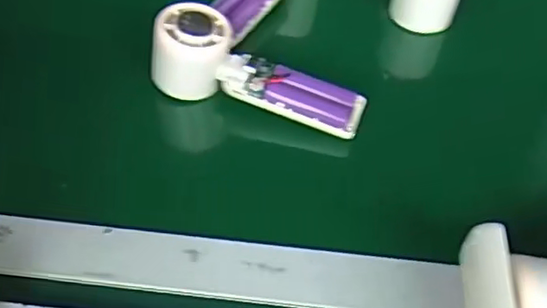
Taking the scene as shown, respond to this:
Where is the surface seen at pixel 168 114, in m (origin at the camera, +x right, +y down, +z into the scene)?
(-0.087, -0.033, 0.502)

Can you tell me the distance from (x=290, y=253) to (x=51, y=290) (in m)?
0.146

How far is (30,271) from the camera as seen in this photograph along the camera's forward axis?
359 mm

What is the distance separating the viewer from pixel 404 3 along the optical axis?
1.767 ft

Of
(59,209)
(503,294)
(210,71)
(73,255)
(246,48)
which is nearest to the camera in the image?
(503,294)

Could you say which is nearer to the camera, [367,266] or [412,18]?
[367,266]

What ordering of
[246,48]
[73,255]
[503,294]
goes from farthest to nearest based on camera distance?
1. [246,48]
2. [73,255]
3. [503,294]

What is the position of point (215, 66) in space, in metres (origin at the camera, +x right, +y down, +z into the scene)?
(-0.044, -0.067, 0.458)

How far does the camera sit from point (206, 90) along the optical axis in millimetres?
464

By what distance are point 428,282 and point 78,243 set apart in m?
0.217

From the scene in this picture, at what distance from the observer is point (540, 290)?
320mm

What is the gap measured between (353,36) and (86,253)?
1.308 ft

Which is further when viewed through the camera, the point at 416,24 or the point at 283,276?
the point at 416,24

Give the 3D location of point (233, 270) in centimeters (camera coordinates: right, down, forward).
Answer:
(-2.5, 7.2, 37.5)

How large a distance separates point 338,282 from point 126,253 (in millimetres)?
132

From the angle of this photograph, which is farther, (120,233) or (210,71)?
(210,71)

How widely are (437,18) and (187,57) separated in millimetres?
235

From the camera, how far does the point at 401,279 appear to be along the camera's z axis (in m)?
0.376

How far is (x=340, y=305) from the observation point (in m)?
0.363

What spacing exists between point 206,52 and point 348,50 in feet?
0.865

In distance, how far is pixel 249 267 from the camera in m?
0.377

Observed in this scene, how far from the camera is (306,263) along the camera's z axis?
382 millimetres

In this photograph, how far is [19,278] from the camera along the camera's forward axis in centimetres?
35.3
